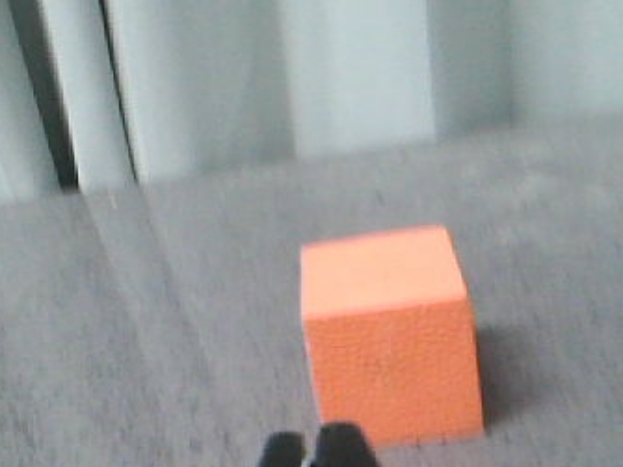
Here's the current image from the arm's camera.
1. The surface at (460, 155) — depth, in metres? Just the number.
0.636
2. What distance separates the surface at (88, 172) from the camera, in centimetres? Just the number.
69.8
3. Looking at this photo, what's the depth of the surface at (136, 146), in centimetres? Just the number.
68.8
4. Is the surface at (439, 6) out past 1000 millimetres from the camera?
no
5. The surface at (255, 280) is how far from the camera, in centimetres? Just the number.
51.1
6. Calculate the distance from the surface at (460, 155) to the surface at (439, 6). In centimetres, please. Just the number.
10.4
